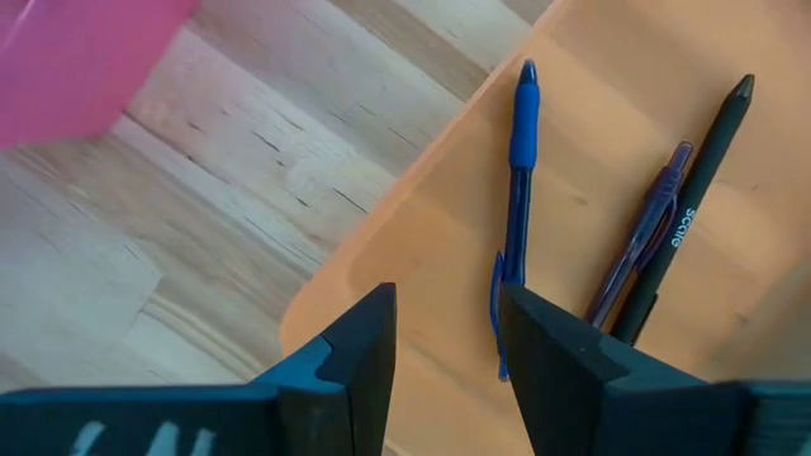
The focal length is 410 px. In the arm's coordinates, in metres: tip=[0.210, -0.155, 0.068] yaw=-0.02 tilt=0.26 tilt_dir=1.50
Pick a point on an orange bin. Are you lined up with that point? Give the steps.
Orange bin: at (418, 241)
Going straight down, the gripper lands at: (434, 251)
Error right in the picture: about -0.007 m
Error up in the picture: about 0.005 m
Picture right, in the arm's axes = (cos(yaw), sin(yaw)) = (cos(-0.02), sin(-0.02)) = (1.000, -0.020)
Picture up, in the arm's axes = (-sin(yaw), cos(yaw)) = (0.020, 1.000)
Move = error right * picture right + error up * picture up = -0.007 * (1.000, -0.020) + 0.005 * (0.020, 1.000) = (-0.007, 0.005) m
Target = tip + move = (0.210, -0.155) + (-0.007, 0.005) = (0.203, -0.150) m
Distance to move = sqrt((-0.007)^2 + 0.005^2) = 0.009 m
Lined up (within 0.02 m)? 0.009 < 0.02, so yes
